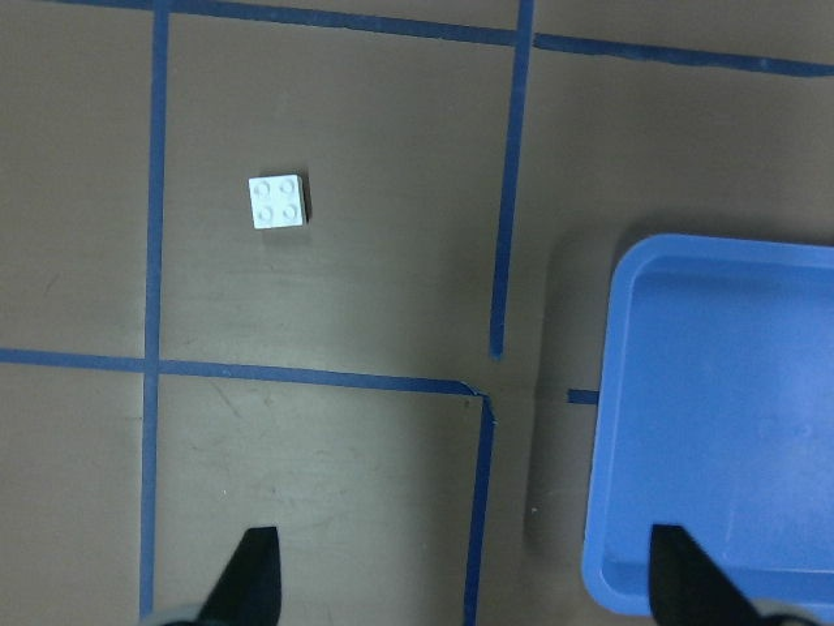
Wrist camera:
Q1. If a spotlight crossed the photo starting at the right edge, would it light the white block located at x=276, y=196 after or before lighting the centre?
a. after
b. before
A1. a.

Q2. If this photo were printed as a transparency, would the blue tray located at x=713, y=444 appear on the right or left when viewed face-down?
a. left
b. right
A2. a.

